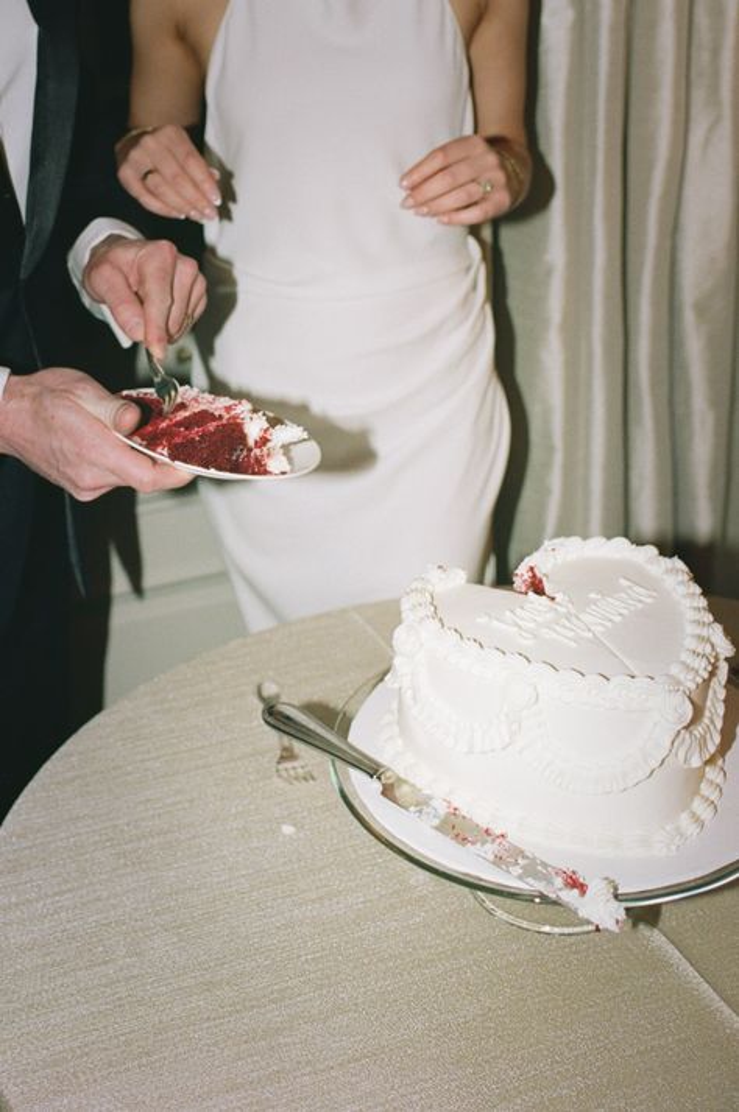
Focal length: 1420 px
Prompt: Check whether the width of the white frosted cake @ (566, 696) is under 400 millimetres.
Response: yes

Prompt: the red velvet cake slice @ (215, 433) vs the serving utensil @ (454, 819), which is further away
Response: red velvet cake slice

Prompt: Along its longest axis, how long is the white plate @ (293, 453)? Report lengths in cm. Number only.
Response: 17

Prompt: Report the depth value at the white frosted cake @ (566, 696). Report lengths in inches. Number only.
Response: 36

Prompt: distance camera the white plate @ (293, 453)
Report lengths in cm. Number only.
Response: 117

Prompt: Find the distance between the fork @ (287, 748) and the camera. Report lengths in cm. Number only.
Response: 106

